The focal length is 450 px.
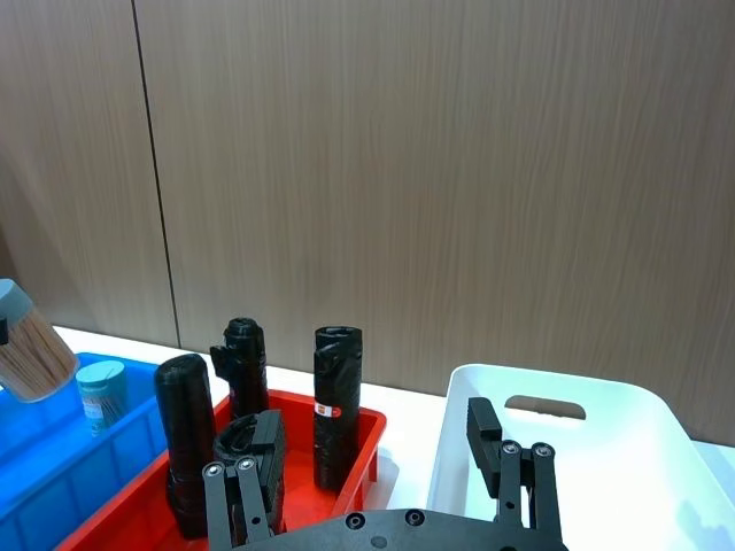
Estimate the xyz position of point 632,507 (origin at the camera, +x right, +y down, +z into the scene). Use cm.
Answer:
(25.1, 21.8, 42.2)

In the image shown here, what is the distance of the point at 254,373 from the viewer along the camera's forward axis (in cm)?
45.0

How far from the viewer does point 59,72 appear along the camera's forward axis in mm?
648

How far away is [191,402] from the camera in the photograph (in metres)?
0.36

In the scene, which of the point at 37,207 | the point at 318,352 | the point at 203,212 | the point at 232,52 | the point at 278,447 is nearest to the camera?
the point at 278,447

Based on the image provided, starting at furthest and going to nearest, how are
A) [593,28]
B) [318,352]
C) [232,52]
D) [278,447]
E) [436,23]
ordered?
1. [232,52]
2. [436,23]
3. [593,28]
4. [318,352]
5. [278,447]

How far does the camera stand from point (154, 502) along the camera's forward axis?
381 millimetres

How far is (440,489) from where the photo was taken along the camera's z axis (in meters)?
0.38

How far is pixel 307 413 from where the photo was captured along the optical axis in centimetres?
48.2

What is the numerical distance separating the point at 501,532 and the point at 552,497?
0.02 metres

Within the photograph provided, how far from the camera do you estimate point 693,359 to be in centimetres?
51.0

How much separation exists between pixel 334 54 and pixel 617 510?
56.8cm

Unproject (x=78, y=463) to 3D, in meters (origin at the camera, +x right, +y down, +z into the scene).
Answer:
(-0.252, 0.164, 0.393)

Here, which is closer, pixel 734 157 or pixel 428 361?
pixel 734 157

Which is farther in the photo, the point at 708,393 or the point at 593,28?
the point at 708,393

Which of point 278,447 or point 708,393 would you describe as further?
point 708,393

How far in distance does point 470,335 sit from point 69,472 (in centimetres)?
44.8

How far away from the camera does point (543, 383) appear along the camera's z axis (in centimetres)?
45.6

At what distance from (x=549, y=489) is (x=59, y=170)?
2.678 feet

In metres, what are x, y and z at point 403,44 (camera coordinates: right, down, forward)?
(0.043, -0.261, 0.505)

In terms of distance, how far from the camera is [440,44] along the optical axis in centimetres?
49.3

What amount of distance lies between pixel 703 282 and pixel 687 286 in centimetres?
1.5

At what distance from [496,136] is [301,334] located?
37.7cm
